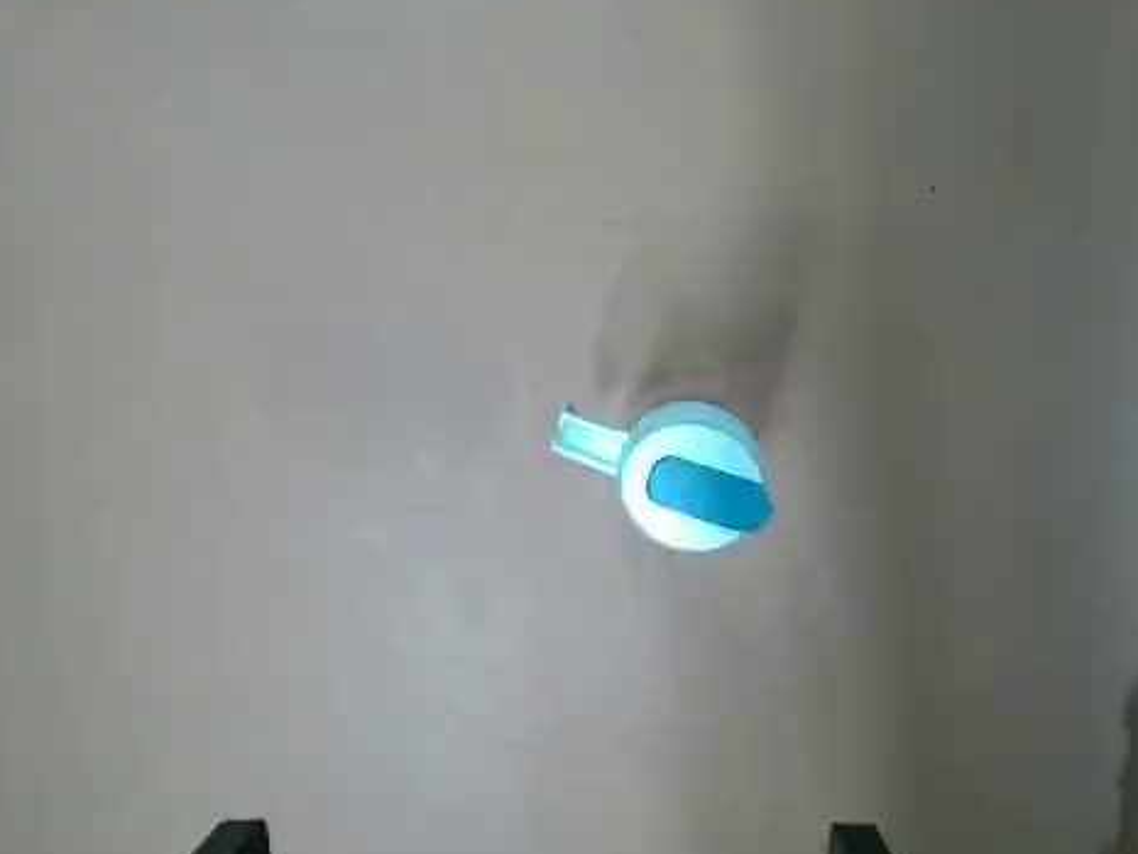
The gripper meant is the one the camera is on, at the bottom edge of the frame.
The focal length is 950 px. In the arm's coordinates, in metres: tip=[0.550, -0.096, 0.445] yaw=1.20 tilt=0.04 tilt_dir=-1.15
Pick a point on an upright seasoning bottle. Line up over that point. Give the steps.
Upright seasoning bottle: at (679, 478)
Spot straight below the gripper: (627, 500)
Offset right in the image ≈ 0.027 m
Offset up in the image ≈ 0.034 m
Image right, in the arm's axes = (cos(yaw), sin(yaw)) = (cos(1.20), sin(1.20)) = (0.362, 0.932)
Image up, in the arm's axes = (-sin(yaw), cos(yaw)) = (-0.932, 0.362)
Move = offset right * image right + offset up * image up = 0.027 * (0.362, 0.932) + 0.034 * (-0.932, 0.362) = (-0.022, 0.037) m
New position = tip + move = (0.550, -0.096) + (-0.022, 0.037) = (0.528, -0.059) m
Distance to move = sqrt((-0.022)^2 + 0.037^2) = 0.043 m
Lined up before moving (within 0.02 m)? 0.043 >= 0.02, so no
